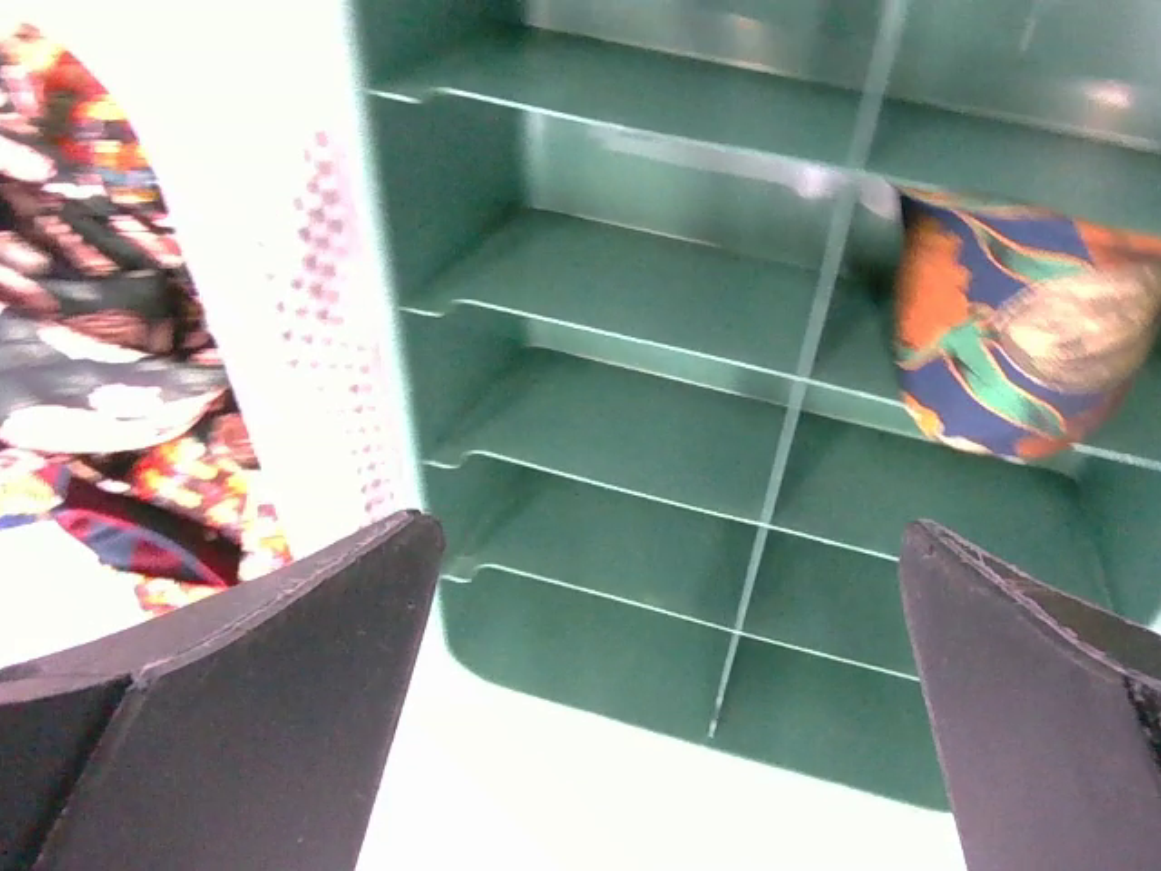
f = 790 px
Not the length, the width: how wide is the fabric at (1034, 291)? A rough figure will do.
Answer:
~6cm
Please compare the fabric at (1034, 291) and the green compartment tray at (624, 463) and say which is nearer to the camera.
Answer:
the fabric
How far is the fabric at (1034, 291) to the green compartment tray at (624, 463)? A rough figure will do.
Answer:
~14cm
